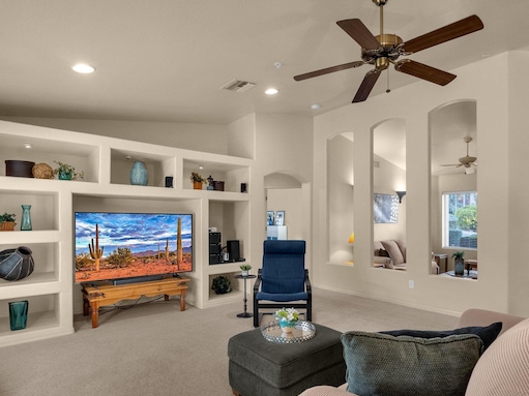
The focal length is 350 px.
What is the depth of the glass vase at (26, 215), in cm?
397.0
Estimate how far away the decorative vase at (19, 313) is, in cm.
374.4
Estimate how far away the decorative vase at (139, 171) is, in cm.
473.0
